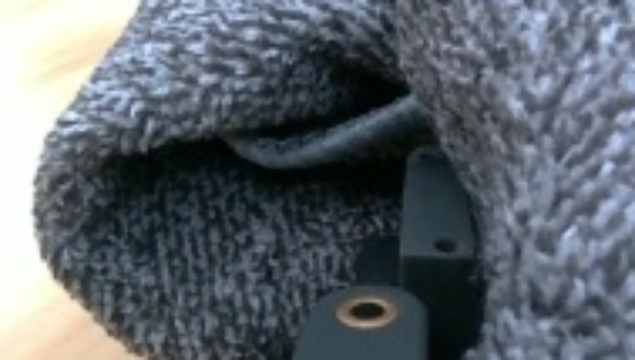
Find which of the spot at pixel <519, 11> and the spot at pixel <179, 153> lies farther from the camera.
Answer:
the spot at pixel <179, 153>
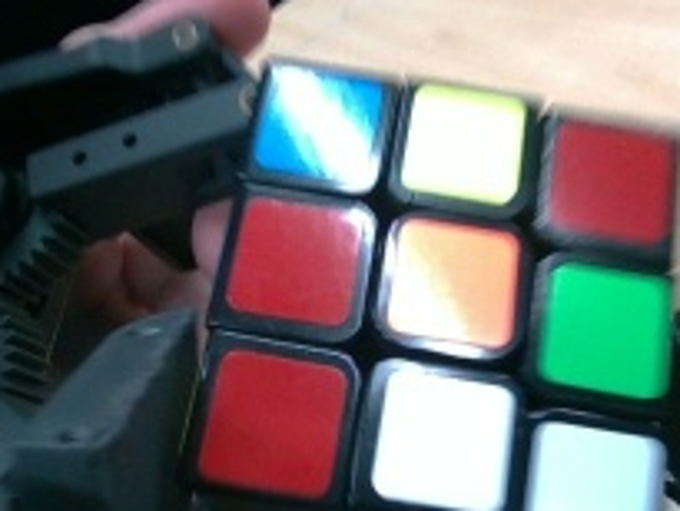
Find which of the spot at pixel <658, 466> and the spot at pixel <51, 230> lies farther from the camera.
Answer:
the spot at pixel <51, 230>
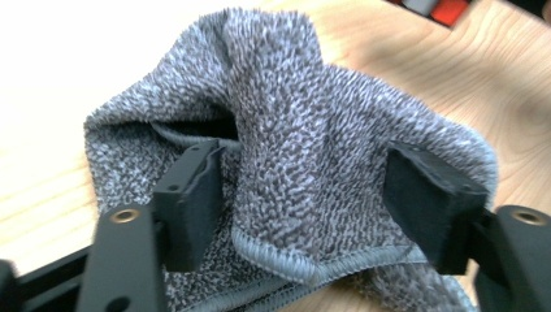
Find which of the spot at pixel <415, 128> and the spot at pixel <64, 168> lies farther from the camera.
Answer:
the spot at pixel <64, 168>
